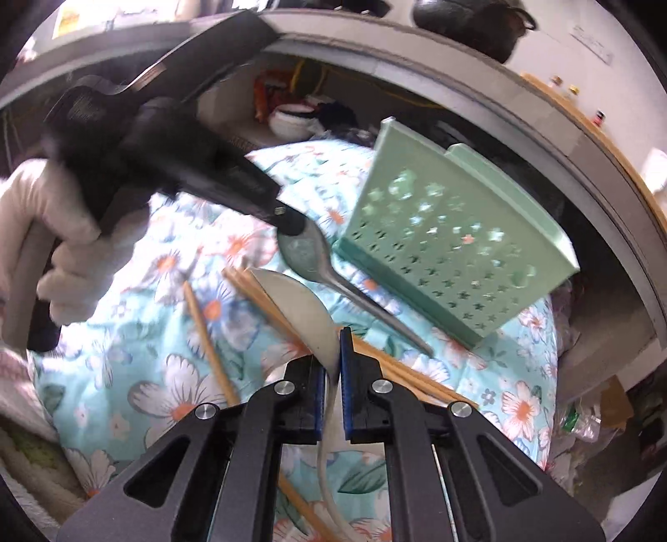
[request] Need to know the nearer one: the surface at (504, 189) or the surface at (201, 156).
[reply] the surface at (201, 156)
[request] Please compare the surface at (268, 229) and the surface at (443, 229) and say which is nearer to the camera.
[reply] the surface at (443, 229)
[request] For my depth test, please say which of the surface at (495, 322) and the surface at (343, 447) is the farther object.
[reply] the surface at (495, 322)
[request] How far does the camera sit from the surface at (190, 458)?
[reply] about 44mm
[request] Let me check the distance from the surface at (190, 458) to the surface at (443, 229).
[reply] about 198mm
